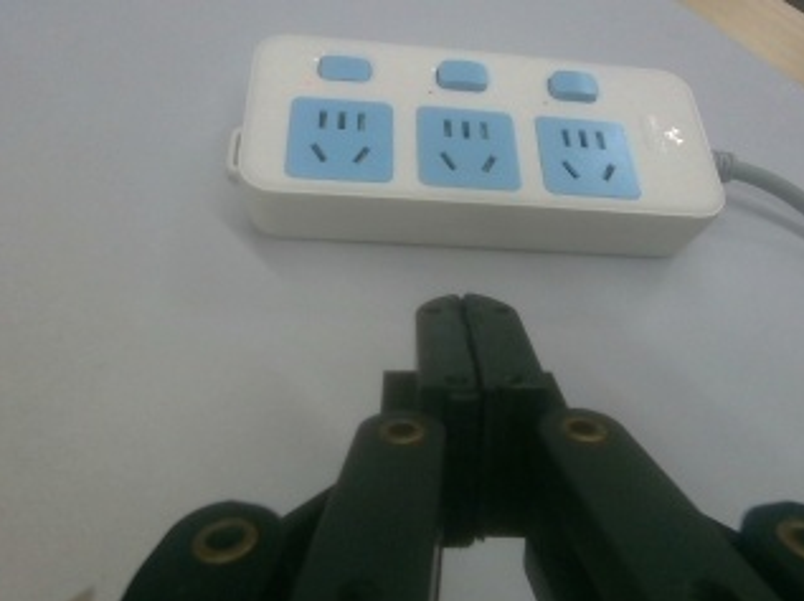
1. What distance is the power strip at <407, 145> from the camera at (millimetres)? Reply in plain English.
The distance from the camera to the power strip at <407, 145> is 184 millimetres.
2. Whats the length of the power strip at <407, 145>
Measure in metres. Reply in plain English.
From one end to the other, the power strip at <407, 145> is roughly 0.169 metres.
